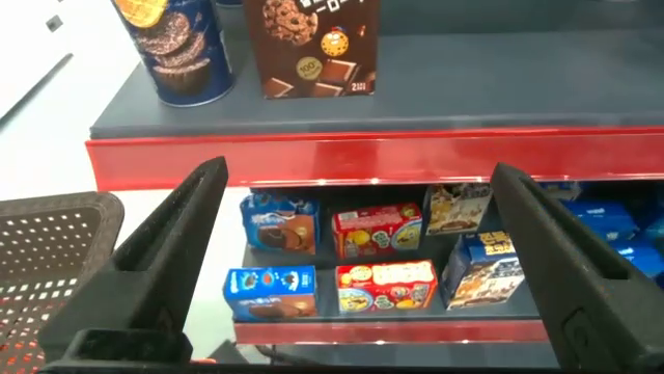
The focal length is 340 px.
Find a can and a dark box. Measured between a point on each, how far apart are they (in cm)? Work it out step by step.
Can: pixel (173, 29), depth ≈ 22.0 cm
Dark box: pixel (314, 35), depth ≈ 22.2 cm
Difference in the image plane ≈ 9.1 cm
Depth difference = 22.2 − 22.0 = 0.2 cm
Straight-line distance = √(difference in the image plane² + depth difference²) = √(9.1² + 0.2²) = 9.1 cm
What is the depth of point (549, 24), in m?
0.36
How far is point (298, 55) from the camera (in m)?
0.23
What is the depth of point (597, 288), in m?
0.07
